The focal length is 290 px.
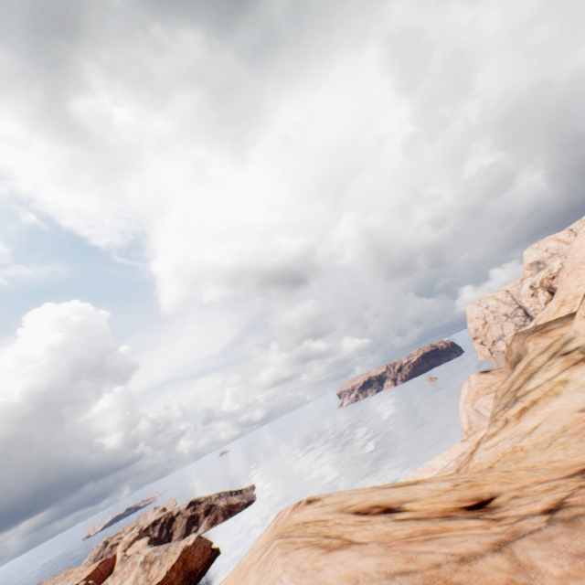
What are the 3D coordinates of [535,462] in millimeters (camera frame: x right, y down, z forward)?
(5163, 3607, 6223)

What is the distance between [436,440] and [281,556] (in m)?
88.7

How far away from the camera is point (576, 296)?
19609mm

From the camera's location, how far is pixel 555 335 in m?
12.9

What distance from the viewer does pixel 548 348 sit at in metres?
12.2

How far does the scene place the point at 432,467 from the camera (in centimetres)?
1945

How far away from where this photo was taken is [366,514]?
526 cm

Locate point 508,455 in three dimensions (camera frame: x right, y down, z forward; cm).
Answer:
(545, 411, 738)

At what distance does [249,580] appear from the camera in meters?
4.14

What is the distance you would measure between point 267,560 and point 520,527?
3300 mm

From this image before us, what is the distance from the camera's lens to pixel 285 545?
4289 mm

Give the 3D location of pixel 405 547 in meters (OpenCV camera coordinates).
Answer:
(1.38, 3.10, 3.57)

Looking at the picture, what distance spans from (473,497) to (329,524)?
8.57 feet

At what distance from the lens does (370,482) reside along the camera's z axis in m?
70.3

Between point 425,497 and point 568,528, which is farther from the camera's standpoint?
point 425,497

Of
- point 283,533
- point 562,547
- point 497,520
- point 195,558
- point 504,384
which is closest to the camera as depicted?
point 562,547

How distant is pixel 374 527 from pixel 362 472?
3500 inches

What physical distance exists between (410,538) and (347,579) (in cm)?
116

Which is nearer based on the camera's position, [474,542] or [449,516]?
[474,542]

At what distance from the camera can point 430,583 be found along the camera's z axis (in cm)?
290

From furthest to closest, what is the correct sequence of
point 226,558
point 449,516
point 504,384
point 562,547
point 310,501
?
point 226,558
point 504,384
point 310,501
point 449,516
point 562,547

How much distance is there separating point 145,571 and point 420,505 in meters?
89.5
